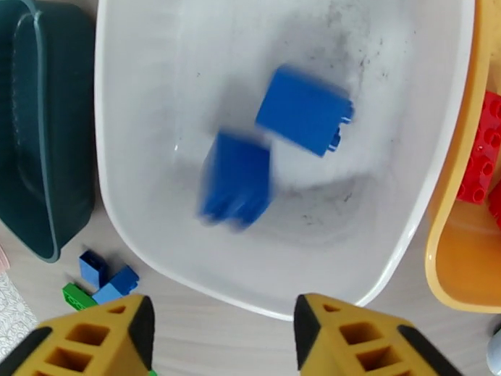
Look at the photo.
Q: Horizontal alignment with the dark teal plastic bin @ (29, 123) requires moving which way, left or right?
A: left
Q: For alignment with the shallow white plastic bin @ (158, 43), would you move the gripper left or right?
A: left
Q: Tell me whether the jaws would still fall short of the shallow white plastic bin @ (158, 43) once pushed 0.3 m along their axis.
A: nope
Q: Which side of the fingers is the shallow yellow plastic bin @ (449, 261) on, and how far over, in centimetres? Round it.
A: 12 cm right
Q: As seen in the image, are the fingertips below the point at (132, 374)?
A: nope
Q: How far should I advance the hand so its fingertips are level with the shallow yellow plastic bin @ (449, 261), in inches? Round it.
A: approximately 1 in
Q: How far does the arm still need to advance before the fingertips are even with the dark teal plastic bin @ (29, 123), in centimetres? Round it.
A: approximately 21 cm
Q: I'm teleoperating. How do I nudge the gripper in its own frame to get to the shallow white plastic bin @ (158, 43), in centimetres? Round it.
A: 4 cm left; 7 cm up; 12 cm forward
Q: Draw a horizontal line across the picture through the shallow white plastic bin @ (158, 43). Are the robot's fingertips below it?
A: yep
